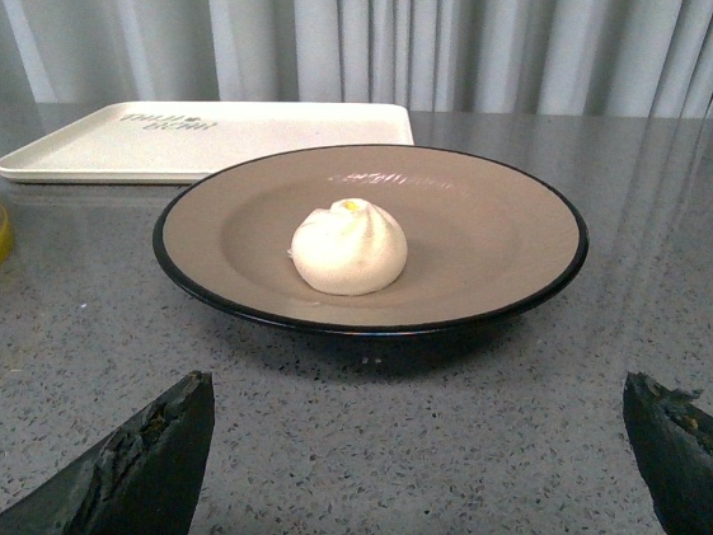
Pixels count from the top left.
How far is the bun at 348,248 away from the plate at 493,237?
4.1 inches
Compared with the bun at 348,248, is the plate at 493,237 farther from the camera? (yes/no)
yes
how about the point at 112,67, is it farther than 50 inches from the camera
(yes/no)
no
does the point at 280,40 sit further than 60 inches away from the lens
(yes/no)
no
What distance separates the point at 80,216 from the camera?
15.4 inches
